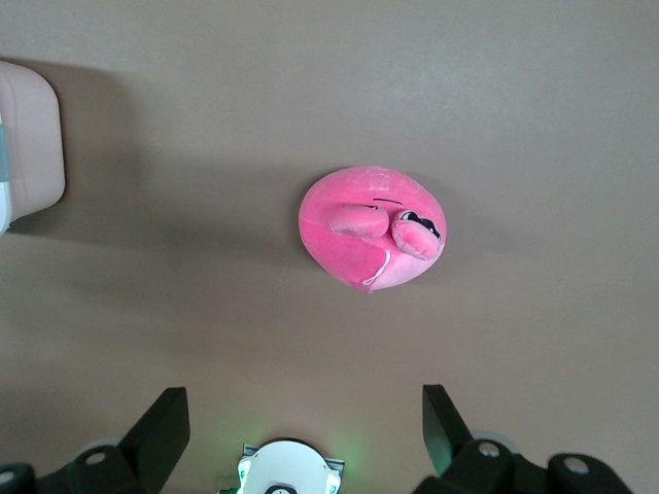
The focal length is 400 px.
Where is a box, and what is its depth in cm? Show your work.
Position in the image: (26, 144)
Endpoints: (32, 71), (32, 212)
Size in the image = 212 − 71 = 141 px
Physical size ≈ 18.0 cm
Distance = focal length × physical size / size in the image = 400 × 18.0 / 141 = 51.1 cm
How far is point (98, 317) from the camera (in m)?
0.66
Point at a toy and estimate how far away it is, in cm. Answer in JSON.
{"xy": [370, 226], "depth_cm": 39.0}
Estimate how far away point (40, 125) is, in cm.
50.3
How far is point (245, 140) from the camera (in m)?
0.56
